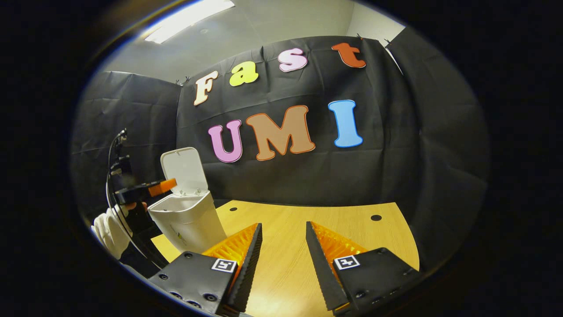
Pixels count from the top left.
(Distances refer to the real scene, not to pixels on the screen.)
<question>Can you estimate how far the point at column 362, row 174 is from the point at column 286, row 103?</question>
<answer>Estimated: 60.1 cm.</answer>
<question>Need depth of the point at column 286, row 103 from the camera.</question>
<answer>I'd say 72.8 cm.</answer>
<question>For the point at column 362, row 174 and the point at column 292, row 205, whose distance to the camera is larger?</question>
<answer>My answer is the point at column 292, row 205.</answer>
